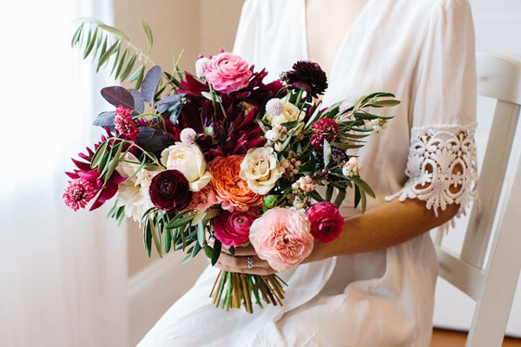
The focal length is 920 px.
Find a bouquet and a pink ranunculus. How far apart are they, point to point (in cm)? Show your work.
Bouquet: pixel (222, 160), depth ~ 114.3 cm
Pink ranunculus: pixel (282, 238), depth ~ 110.1 cm
Difference in the image plane ~ 11.9 cm
Depth difference = 114.3 - 110.1 = 4.2 cm
Distance = sqrt(difference in the image plane**2 + depth difference**2) = sqrt(11.9**2 + 4.2**2) = 12.6 cm
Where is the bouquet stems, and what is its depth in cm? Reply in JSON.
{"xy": [246, 291], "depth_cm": 129.7}
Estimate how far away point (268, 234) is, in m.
1.11
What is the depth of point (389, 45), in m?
1.34
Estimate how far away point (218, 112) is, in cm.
116.1
